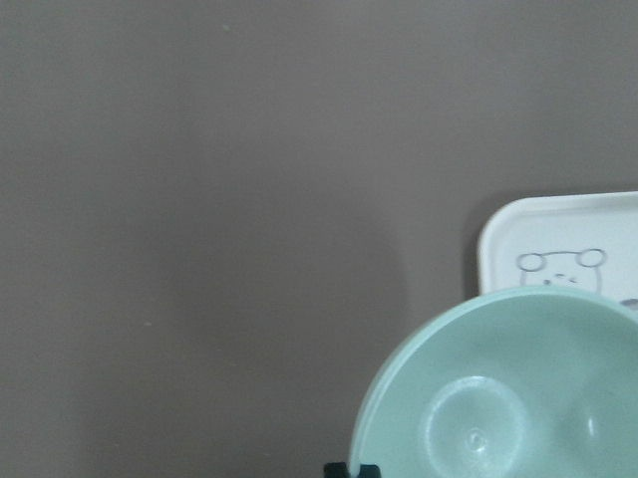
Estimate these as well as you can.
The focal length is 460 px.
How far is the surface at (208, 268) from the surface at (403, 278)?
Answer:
~12.7 centimetres
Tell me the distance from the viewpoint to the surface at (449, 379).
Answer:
About 20.3 centimetres.
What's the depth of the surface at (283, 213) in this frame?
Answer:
30.6 centimetres or so.
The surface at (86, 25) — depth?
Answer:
Approximately 30.9 centimetres.
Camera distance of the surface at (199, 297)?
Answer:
30.0 centimetres, roughly.
